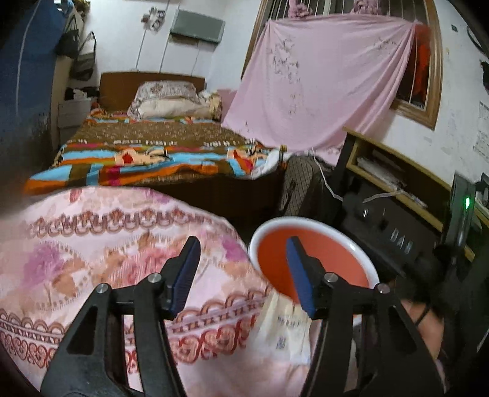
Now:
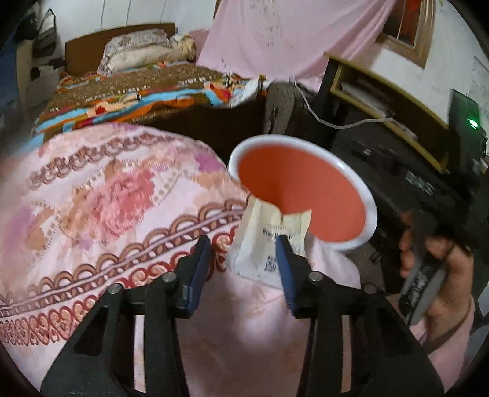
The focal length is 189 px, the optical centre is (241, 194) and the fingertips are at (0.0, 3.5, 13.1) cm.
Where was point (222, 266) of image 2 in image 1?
[243, 343]
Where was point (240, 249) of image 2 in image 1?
[258, 332]
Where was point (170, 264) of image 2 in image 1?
[200, 338]
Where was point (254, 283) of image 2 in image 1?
[266, 357]
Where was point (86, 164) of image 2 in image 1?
[120, 229]
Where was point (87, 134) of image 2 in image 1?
[120, 195]
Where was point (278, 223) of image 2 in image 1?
[290, 312]
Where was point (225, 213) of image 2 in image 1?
[247, 301]
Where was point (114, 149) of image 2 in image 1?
[147, 221]
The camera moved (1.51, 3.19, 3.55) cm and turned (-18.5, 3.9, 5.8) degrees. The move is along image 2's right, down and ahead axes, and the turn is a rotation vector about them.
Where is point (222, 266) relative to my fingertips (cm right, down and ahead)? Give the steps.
In image 1: (243, 343)
Lens distortion: too large to triangulate
Estimated depth ≈ 11.8 cm
Right of the camera ≈ -1.2 cm
Down from the camera ≈ 4.7 cm
From the fingertips = (right, down, depth) - fingertips = (-1.2, 4.7, 11.8) - (0.0, 3.5, 13.1) = (-1.2, 1.2, -1.3) cm
If I closed now, would that point be between the fingertips? yes
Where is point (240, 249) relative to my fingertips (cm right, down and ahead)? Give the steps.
In image 1: (258, 332)
Lens distortion: too large to triangulate
Estimated depth ≈ 12.8 cm
Right of the camera = (x - centre x) · depth / focal length = (240 - 241) · 12.8 / 189 = -0.1 cm
Down from the camera = (y - centre y) · depth / focal length = (249 - 194) · 12.8 / 189 = 3.7 cm
From the fingertips = (right, down, depth) - fingertips = (-0.1, 3.7, 12.8) - (0.0, 3.5, 13.1) = (-0.1, 0.2, -0.3) cm
If I closed now, would that point be between the fingertips? yes
